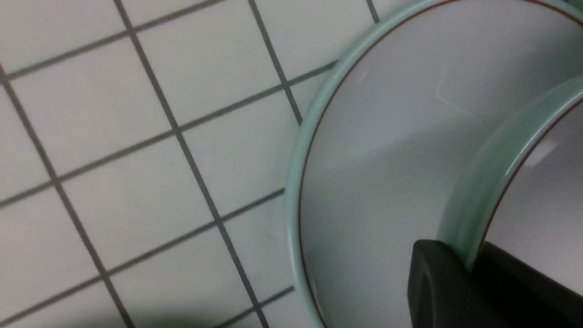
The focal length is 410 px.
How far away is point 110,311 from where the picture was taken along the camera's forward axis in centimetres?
15.7

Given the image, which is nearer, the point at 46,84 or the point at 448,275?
the point at 448,275

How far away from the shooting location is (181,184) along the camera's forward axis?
0.522 feet

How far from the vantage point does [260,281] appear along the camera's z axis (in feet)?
0.56

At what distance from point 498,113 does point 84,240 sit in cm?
17.6

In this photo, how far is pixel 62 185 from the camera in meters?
0.15

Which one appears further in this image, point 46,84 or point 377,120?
point 377,120

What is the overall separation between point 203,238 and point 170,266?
0.02 meters

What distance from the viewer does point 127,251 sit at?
156mm

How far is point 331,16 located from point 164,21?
6.5 cm

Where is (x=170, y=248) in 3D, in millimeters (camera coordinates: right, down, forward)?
(-47, 31, 160)

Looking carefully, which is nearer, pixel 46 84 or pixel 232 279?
pixel 46 84

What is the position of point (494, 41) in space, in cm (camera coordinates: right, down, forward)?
(8.4, -5.3, 17.2)

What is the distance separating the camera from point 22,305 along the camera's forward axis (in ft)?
0.49

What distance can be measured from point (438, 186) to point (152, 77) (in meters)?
0.12

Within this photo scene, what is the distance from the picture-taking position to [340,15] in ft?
0.55

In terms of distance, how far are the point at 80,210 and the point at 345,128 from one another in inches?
4.11

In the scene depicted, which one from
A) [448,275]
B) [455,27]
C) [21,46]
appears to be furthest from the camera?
[455,27]

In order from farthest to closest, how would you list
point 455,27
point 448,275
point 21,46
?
1. point 455,27
2. point 21,46
3. point 448,275

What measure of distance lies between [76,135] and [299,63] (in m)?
0.09

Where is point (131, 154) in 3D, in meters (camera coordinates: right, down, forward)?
(-0.060, -0.006, 0.154)

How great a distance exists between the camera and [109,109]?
15.1 centimetres

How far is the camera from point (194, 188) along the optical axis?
16.0 cm
